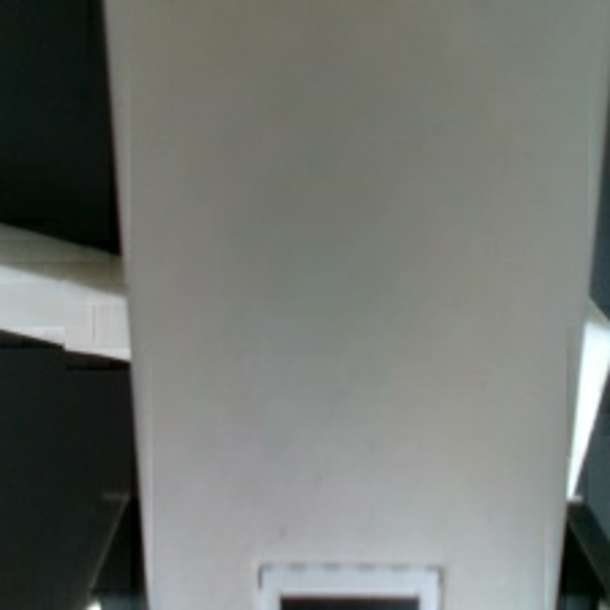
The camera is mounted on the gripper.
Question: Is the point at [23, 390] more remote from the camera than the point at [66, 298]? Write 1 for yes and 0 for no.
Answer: 1

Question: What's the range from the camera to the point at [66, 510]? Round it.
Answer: 11 inches

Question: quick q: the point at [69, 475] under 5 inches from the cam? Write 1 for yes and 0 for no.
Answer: 0

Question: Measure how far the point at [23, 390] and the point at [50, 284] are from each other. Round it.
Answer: 3 inches

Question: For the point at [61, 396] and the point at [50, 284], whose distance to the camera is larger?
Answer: the point at [61, 396]

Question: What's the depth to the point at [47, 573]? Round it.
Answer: 11 inches

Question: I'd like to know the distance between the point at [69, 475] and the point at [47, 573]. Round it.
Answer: 2 inches

